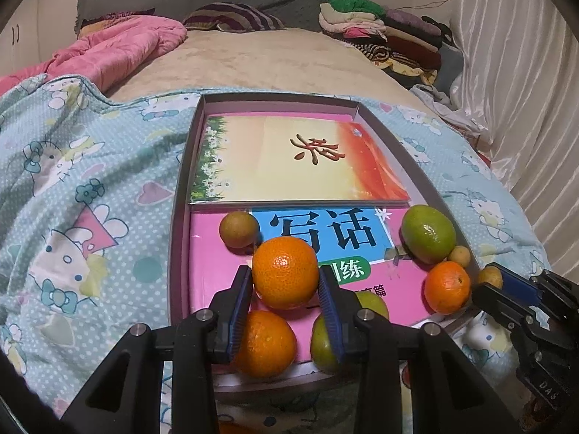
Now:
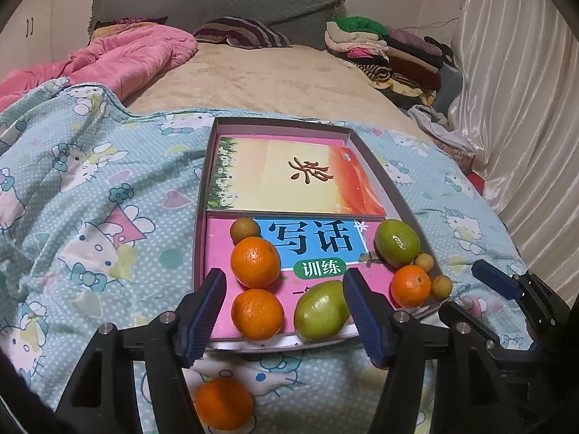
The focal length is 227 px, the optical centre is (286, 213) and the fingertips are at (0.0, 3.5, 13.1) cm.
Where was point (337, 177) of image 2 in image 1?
[349, 155]
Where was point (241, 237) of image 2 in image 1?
[234, 237]
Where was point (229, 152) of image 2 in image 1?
[218, 132]
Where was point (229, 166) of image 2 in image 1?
[218, 148]
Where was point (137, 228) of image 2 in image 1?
[108, 232]
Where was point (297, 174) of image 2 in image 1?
[302, 153]
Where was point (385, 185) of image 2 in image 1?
[406, 164]
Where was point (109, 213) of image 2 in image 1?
[77, 216]
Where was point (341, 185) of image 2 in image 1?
[355, 165]
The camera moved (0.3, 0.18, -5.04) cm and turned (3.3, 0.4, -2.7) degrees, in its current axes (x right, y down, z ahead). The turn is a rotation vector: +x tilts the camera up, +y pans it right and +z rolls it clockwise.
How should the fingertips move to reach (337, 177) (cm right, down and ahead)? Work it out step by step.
Same point in image 1: (349, 155)
Lens distortion: too large to triangulate
Estimated depth ~ 28.7 cm
Right of the camera ~ 6.6 cm
Down from the camera ~ -4.7 cm
From the fingertips = (right, down, depth) - fingertips = (6.6, -4.7, 28.7) - (0.0, 3.5, 13.1) = (6.6, -8.2, 15.6) cm
Would closing now pinch that exact spot? no
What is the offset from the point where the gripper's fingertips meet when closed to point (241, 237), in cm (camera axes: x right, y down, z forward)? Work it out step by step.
Same point in image 1: (234, 237)
Lens distortion: small
With the camera's turn undone = (234, 237) rotated by (-3.3, -0.4, 2.7) degrees = (231, 248)
Shift in y = 248 - 237 = 11 px
Pixels from centre = 248 - 213 = 35 px
Depth = (focal length * move down - pixels from centre * move ahead) / shift = (227 * 0.18 - 35 * (-5.04)) / 11 = (40.86 - (-176.4)) / 11 = 217.26 / 11 = 19.8 cm
Right of the camera ~ -4.0 cm
Down from the camera ~ 2.2 cm
From the fingertips = (right, down, depth) - fingertips = (-4.0, 2.2, 19.8) - (0.0, 3.5, 13.1) = (-4.0, -1.3, 6.7) cm
Would closing now pinch that exact spot? no
